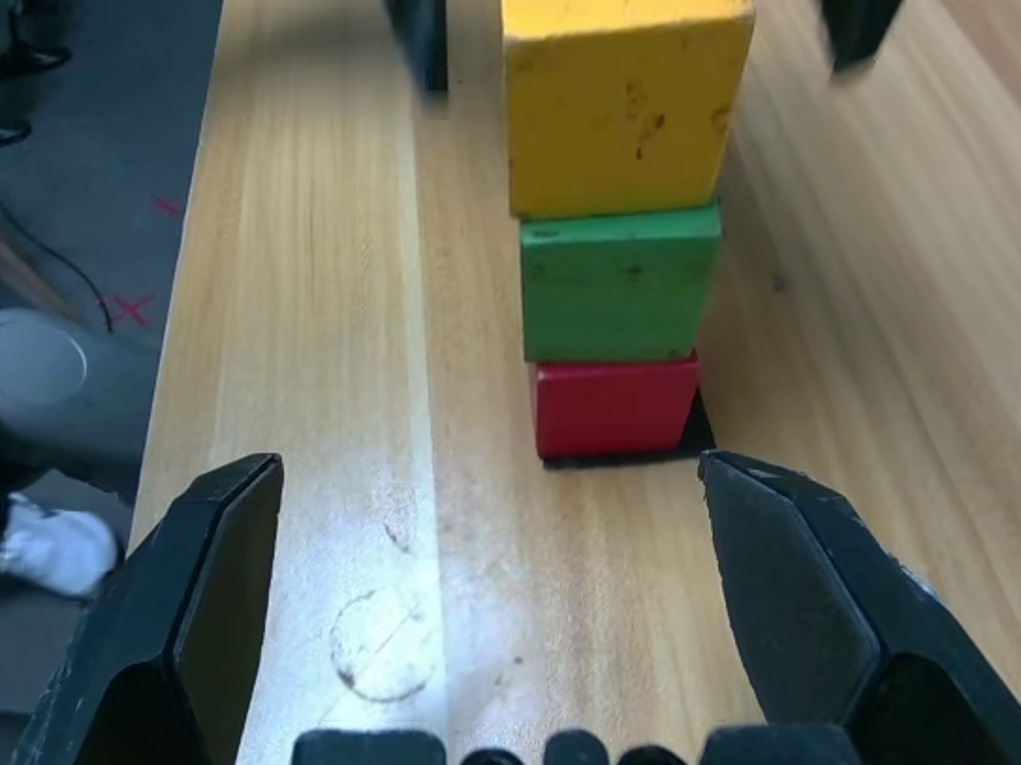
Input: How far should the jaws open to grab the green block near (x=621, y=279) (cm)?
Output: Approx. 3.9 cm.
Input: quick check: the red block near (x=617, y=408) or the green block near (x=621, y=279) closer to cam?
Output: The green block.
